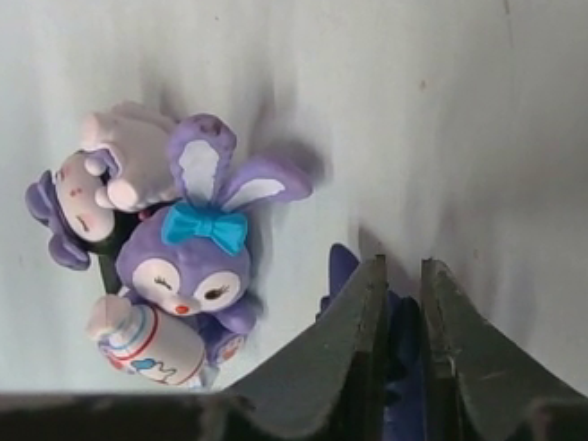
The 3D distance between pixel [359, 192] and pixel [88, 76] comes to 0.126 m.
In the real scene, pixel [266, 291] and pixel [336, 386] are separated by 0.134 m, point to point.
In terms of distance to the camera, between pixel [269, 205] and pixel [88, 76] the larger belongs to pixel [88, 76].
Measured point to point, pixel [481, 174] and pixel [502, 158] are 0.007 m apart.
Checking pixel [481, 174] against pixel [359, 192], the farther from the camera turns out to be pixel [359, 192].
